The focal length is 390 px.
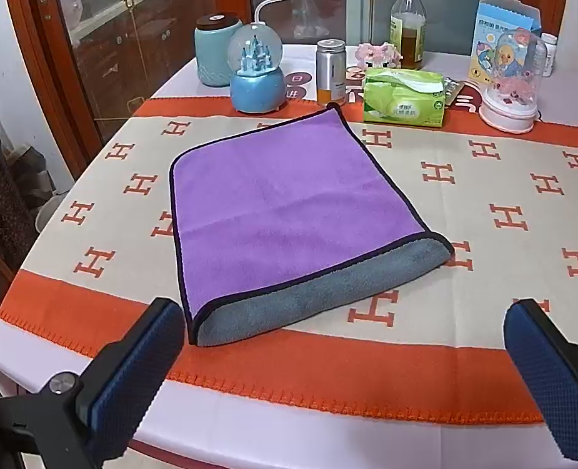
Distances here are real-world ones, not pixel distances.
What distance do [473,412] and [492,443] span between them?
0.037 m

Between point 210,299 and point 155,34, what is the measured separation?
961 mm

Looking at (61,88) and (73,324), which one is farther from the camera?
(61,88)

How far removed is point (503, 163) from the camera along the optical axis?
51.4 centimetres

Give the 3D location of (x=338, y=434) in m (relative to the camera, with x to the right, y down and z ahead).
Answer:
(0.038, 0.177, 0.303)

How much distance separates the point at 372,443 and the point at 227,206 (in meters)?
0.332

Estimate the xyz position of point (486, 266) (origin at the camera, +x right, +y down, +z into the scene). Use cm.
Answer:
(22.3, 4.2, 39.7)

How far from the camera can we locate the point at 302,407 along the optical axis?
1.062 ft

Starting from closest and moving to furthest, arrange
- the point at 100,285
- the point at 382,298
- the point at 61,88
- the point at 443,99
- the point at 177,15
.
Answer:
the point at 382,298 → the point at 100,285 → the point at 443,99 → the point at 177,15 → the point at 61,88

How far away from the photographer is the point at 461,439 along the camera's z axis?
0.280 m

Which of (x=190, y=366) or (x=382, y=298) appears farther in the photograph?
(x=382, y=298)

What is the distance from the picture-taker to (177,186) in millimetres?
535

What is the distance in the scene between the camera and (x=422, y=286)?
39.3 cm

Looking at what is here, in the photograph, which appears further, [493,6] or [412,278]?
[493,6]

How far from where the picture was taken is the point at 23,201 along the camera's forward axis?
52.52 inches

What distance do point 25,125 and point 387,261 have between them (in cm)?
158.7

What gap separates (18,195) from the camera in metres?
1.280

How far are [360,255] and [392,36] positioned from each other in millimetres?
543

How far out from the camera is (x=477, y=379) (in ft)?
1.032

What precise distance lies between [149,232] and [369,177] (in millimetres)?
306

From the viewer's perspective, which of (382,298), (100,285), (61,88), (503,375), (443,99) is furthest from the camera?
(61,88)

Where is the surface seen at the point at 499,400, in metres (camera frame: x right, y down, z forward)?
(0.188, 0.161, 0.295)

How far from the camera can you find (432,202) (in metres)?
0.475
